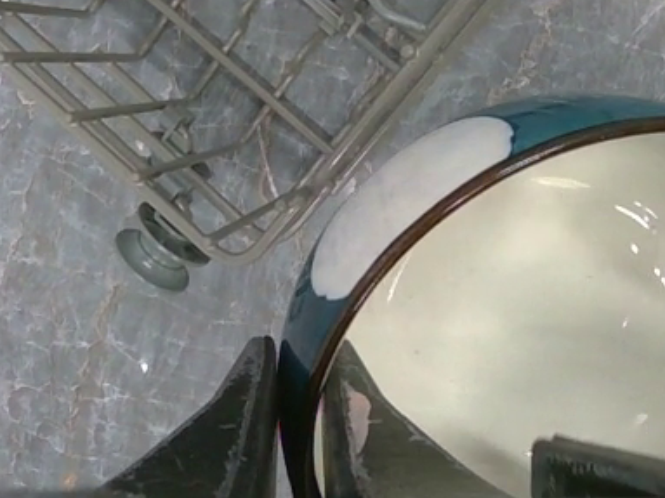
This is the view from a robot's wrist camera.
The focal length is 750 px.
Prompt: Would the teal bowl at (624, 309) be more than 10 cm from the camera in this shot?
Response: Yes

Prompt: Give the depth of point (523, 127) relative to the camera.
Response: 11.7 cm

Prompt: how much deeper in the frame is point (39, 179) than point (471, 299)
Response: 18.0 cm

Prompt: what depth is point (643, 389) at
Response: 17.1 cm

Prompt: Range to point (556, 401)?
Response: 17.5 cm

